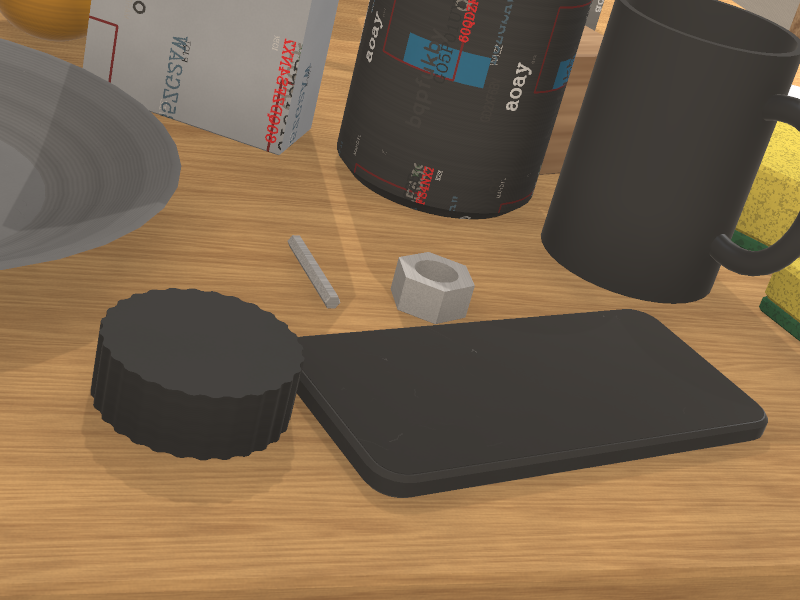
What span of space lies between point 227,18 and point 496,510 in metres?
0.26

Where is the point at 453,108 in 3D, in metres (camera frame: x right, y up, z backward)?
(0.021, 0.076, -0.527)

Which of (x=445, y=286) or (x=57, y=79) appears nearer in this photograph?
(x=445, y=286)

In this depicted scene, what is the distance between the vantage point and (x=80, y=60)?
2.014ft

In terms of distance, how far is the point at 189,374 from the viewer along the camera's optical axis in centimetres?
36.8

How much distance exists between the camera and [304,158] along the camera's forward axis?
575mm

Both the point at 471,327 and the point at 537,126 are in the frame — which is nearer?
the point at 471,327

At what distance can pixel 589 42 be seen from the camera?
61.7 centimetres

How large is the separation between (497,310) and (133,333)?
15.9cm

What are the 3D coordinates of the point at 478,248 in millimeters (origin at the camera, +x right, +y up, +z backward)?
(32, 21, -536)

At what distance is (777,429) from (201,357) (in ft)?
0.68

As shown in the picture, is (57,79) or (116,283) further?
(57,79)

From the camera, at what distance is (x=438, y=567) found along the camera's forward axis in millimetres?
354

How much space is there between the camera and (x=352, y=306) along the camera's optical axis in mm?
469

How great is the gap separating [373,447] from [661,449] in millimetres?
101

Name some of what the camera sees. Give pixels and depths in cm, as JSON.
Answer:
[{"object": "nut", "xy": [432, 287], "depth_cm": 46.6}]

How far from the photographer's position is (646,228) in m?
0.52

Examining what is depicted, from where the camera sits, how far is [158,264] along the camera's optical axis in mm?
463
